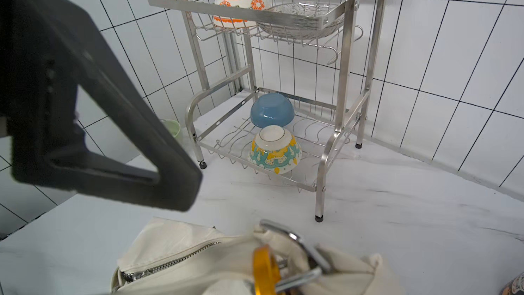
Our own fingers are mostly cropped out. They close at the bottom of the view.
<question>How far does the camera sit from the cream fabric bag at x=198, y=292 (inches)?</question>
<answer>4.1 inches</answer>
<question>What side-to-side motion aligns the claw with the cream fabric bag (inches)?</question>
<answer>1.6 inches to the left</answer>
